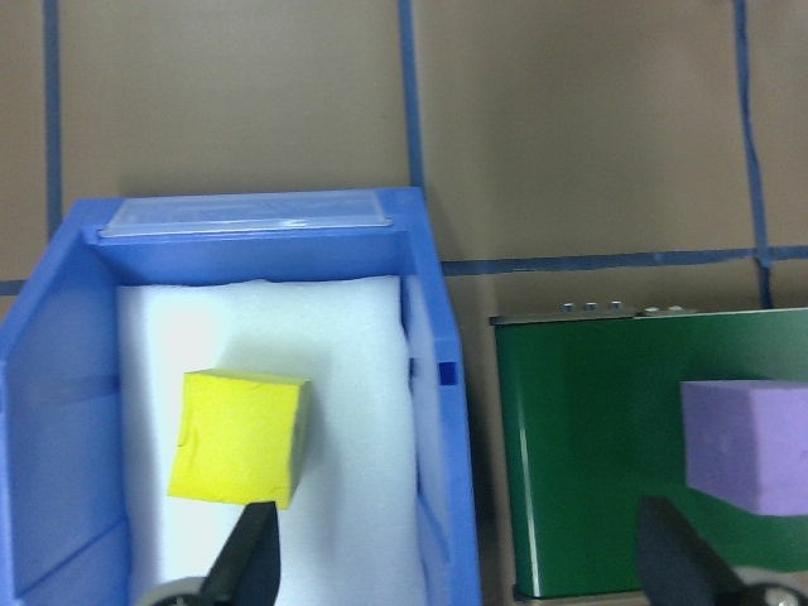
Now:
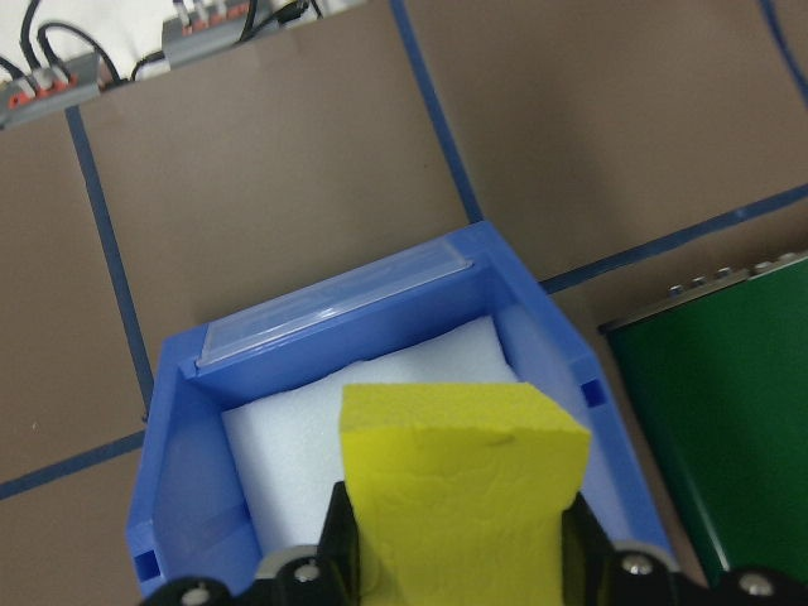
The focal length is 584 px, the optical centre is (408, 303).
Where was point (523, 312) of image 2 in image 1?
[418, 283]
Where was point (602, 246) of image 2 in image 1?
[525, 247]
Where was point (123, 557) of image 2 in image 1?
out of view
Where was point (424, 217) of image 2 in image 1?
[372, 165]
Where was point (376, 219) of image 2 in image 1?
[326, 151]
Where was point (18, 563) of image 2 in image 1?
out of view
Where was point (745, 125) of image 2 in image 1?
[691, 178]
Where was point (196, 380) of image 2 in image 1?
[96, 248]
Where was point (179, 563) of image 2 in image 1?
[25, 409]
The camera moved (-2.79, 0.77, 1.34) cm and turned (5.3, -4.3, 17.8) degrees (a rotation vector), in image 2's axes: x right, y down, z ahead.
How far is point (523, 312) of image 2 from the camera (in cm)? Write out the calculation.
Same point in image 1: (418, 283)
Lens distortion: small
Without the rotation = (418, 283) rotated by (-5.3, 4.3, -17.8) degrees = (463, 327)
Disparity in x = 463 - 523 = -60 px
Pixels from centre = 463 - 408 = 55 px
Depth = (focal length * move right - pixels from centre * move ahead) / disparity = (584 * (-2.79) - 55 * 1.34) / (-60) = (-1629.36 - 73.7) / (-60) = -1703.06 / (-60) = 28.4 cm
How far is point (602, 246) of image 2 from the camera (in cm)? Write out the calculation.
Same point in image 1: (525, 247)
Lens distortion: small
Without the rotation = (525, 247) rotated by (-5.3, 4.3, -17.8) degrees = (555, 260)
Disparity in x = 555 - 602 = -47 px
Pixels from centre = 555 - 408 = 147 px
Depth = (focal length * move right - pixels from centre * move ahead) / disparity = (584 * (-2.79) - 147 * 1.34) / (-47) = (-1629.36 - 196.98) / (-47) = -1826.34 / (-47) = 38.9 cm
